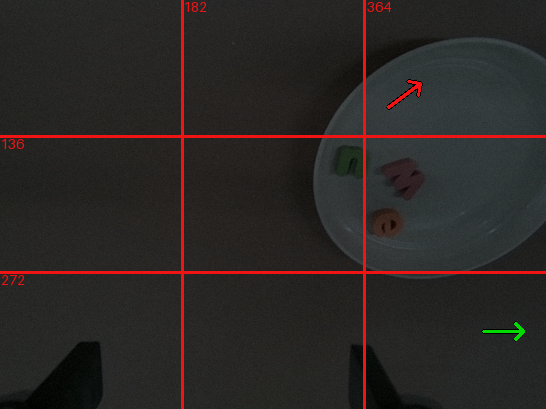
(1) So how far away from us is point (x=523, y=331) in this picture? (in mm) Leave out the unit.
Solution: 440
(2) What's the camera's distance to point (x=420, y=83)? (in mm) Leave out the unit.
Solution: 309
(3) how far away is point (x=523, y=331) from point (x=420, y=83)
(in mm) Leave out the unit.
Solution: 295
